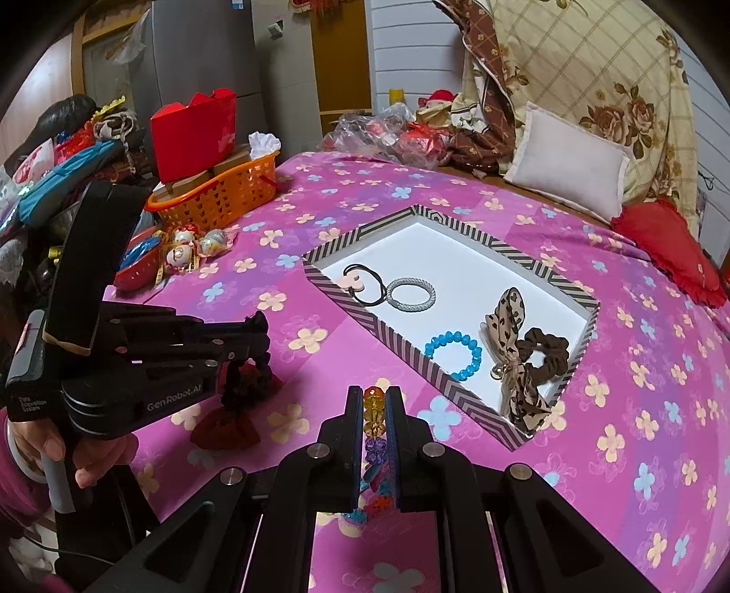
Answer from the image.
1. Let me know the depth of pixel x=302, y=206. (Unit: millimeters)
553
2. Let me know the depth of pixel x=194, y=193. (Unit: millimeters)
407
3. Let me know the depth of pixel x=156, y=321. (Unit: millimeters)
145
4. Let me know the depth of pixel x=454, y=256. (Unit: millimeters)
389
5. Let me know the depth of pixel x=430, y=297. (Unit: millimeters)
327
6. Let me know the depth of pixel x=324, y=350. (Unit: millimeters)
293
